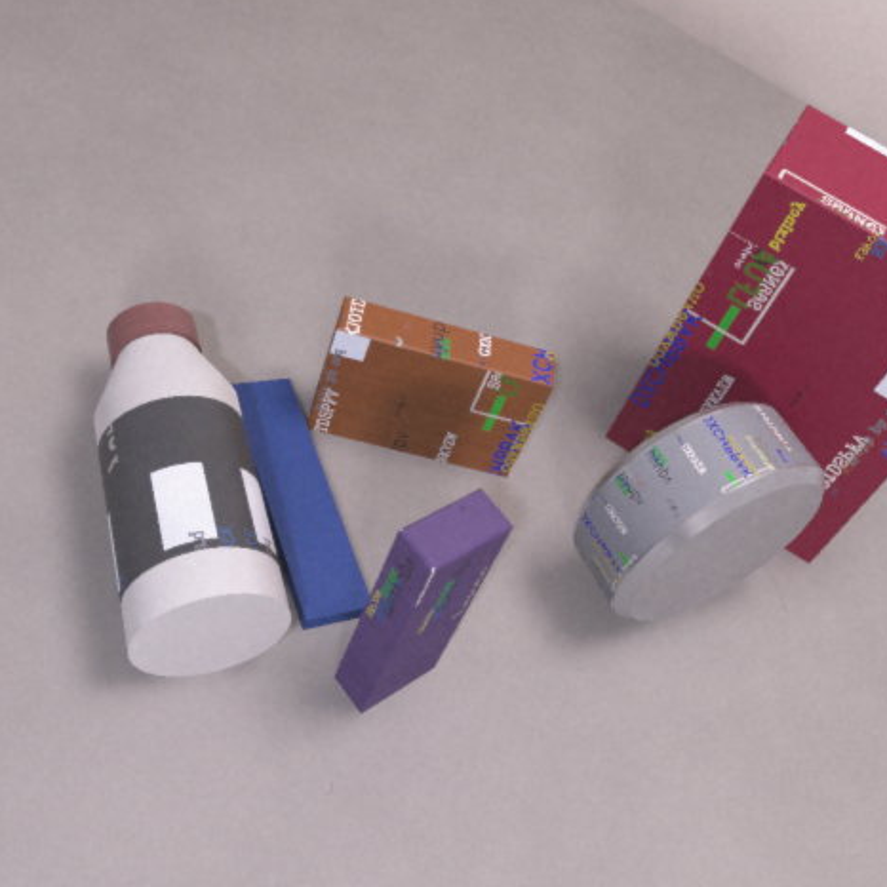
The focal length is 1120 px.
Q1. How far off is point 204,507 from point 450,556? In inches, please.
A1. ~3.1 inches

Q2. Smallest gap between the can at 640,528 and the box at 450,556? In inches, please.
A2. ~2.1 inches

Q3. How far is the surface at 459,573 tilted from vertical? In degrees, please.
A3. ~0°

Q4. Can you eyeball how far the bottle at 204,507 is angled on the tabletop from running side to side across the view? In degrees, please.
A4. ~72°

